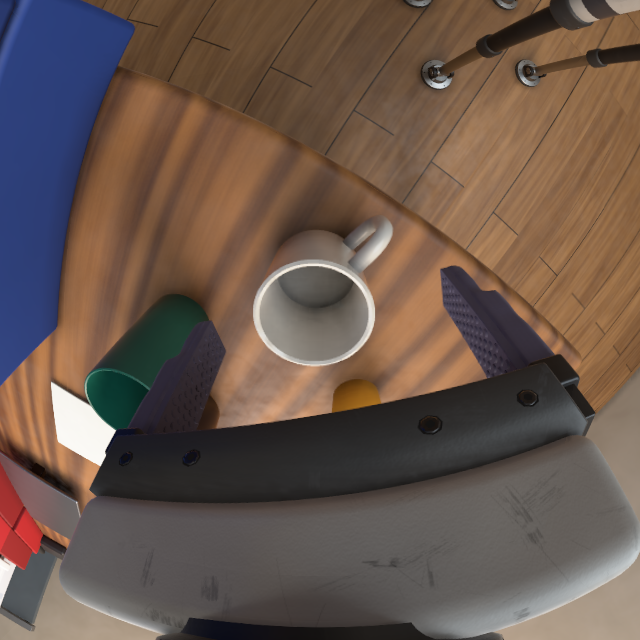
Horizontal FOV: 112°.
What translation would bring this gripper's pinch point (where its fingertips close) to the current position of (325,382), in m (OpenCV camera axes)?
(0.003, 0.070, 0.186)

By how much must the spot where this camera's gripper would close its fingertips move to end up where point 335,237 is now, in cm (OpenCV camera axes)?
(0.9, -5.9, 9.1)

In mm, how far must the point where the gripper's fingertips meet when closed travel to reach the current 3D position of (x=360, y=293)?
95

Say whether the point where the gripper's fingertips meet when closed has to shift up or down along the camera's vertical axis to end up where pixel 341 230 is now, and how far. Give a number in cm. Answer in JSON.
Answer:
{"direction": "up", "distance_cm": 6.9}

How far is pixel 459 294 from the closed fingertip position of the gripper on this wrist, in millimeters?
62

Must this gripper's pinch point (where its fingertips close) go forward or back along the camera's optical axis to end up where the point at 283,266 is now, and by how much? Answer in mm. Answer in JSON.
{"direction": "forward", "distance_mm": 37}

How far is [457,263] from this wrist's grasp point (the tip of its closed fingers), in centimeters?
17.3

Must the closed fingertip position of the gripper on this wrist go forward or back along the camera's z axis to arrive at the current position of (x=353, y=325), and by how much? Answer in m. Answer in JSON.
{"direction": "forward", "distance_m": 0.084}

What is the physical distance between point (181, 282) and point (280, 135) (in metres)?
0.16

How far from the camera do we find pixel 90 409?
1.221ft

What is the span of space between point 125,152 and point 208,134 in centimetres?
7.9

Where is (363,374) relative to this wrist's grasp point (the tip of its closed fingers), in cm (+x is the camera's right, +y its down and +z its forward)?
(4.2, 6.0, 18.0)

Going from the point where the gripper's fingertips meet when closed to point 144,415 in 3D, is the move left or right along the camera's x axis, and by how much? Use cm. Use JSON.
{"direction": "left", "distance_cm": 6.4}

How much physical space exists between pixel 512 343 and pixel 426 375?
26.1 cm

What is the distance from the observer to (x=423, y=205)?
0.95 metres

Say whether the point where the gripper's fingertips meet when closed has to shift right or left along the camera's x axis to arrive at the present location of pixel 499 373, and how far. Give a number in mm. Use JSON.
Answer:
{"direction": "right", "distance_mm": 52}

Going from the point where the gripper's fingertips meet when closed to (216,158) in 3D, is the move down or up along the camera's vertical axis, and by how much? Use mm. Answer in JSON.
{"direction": "up", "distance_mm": 123}

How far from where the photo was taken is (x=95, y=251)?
26.3cm

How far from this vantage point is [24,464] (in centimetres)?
52.5

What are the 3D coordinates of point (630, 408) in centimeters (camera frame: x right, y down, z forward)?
(186.8, 53.2, 127.3)
